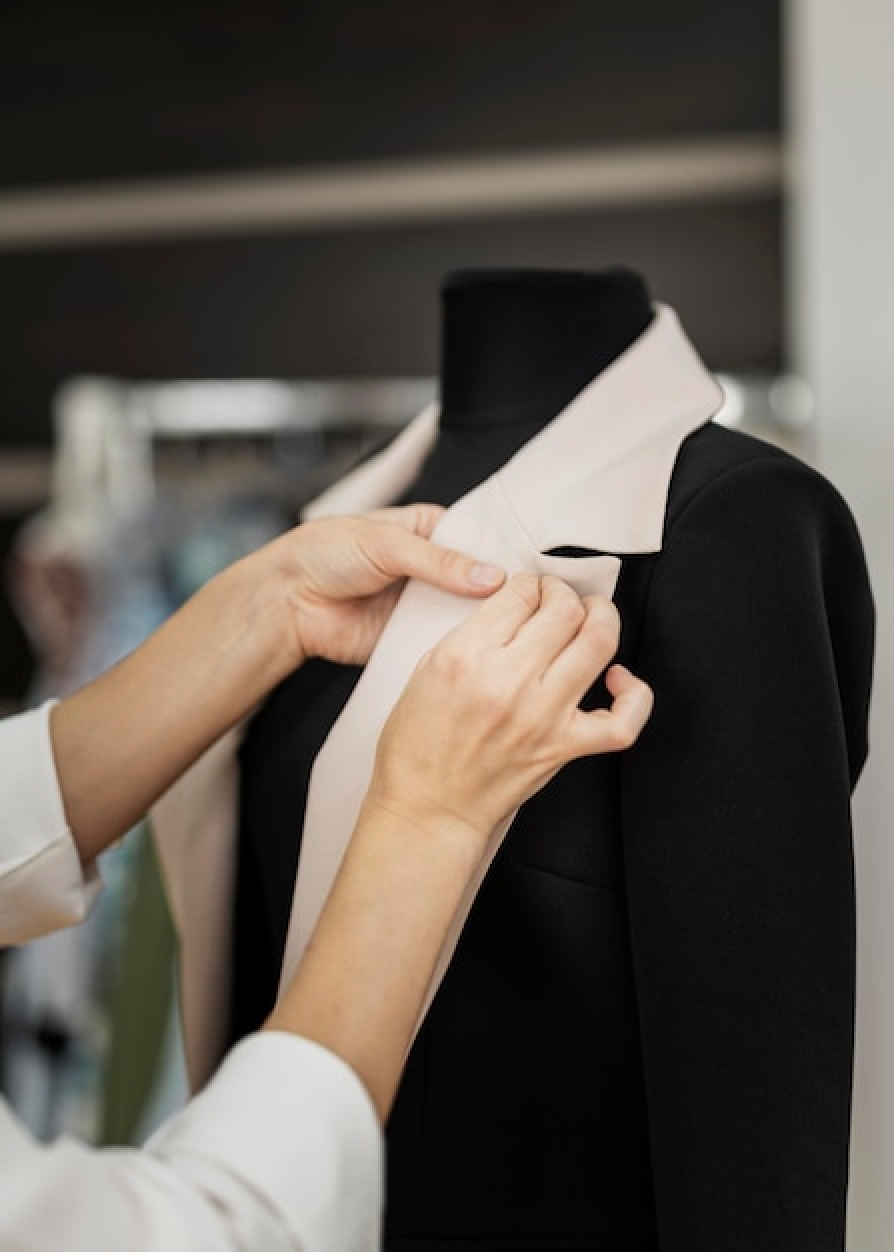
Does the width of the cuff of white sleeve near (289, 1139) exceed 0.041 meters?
Yes.
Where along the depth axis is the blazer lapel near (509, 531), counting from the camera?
Roughly 120.9 centimeters.
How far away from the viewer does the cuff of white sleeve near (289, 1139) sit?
Roughly 97.8 centimeters.
